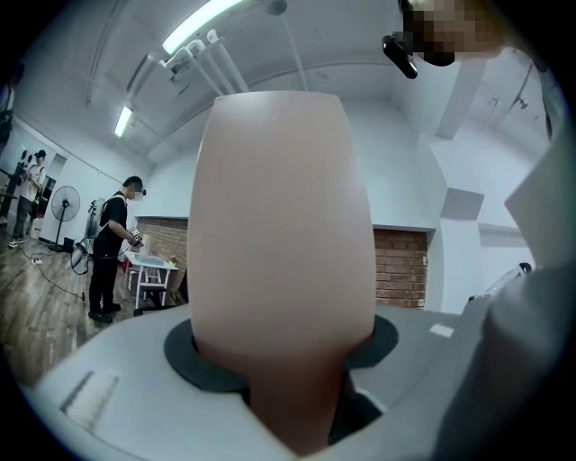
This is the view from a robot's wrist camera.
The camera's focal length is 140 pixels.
Query: How much distance separates the camera from the surface at (387, 190)? A rough figure will do.
Result: The surface at (387, 190) sits 0.85 metres from the camera.
Query: Could you estimate how far the surface at (180, 232) is from the camera? A rough figure will do.
Result: Judging by eye, the surface at (180, 232) is 1.67 metres from the camera.
Query: Tell me the distance between the camera and the surface at (389, 135). A rough figure will do.
Result: Relative to the camera, the surface at (389, 135) sits at a depth of 0.96 metres.
Query: From where this photo was taken, how far away is the surface at (409, 262)? A rough figure will do.
Result: Judging by eye, the surface at (409, 262) is 0.78 metres from the camera.
Query: Would you say the surface at (184, 238) is behind the surface at (399, 218), depth-wise, from the camera's view? Write 1 for yes and 0 for no.
Result: 1
Query: Length of the straight line joining the surface at (184, 238) and the surface at (399, 218)? A rough figure will do.
Result: The surface at (184, 238) and the surface at (399, 218) sit about 2.32 metres from each other.
Query: how far away is the surface at (375, 165) from the camera in this shot
A rough figure will do.
Result: The camera is separated from the surface at (375, 165) by 0.93 metres.
